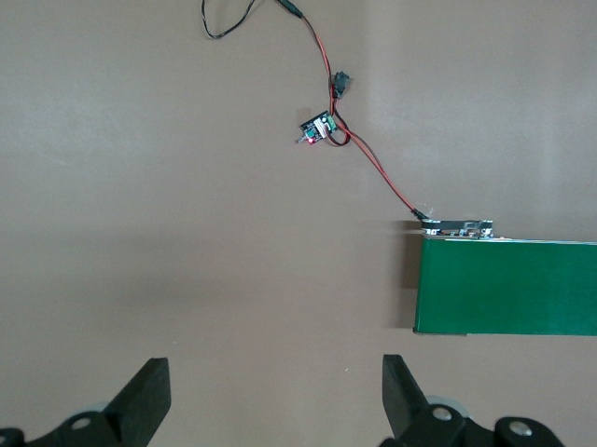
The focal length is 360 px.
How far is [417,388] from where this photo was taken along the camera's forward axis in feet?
0.395

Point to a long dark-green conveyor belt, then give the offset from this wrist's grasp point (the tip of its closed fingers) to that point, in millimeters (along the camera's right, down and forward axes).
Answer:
[513, 289], offset (338, 33, 390)

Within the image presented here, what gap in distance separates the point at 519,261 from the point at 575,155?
217 millimetres

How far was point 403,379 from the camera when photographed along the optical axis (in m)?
0.125

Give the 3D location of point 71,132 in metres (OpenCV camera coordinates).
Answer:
(-0.364, -0.151, 0.567)

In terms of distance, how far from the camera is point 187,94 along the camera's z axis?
56.5 centimetres

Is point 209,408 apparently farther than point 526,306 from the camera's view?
Yes

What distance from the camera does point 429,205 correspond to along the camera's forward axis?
0.602 metres

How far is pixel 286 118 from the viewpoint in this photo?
0.575 meters

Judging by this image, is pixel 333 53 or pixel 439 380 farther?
pixel 439 380

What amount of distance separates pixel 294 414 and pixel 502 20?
29.41 inches

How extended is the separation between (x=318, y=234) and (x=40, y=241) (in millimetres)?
459

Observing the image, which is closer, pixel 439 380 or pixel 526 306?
pixel 526 306

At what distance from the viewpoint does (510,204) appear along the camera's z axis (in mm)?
605

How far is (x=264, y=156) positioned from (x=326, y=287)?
0.242 meters

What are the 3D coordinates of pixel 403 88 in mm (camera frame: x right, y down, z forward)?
(162, -223, 573)

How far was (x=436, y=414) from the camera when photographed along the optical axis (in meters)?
0.104

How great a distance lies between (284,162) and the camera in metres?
0.585

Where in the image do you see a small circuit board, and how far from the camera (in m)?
(319, 128), 0.569 m
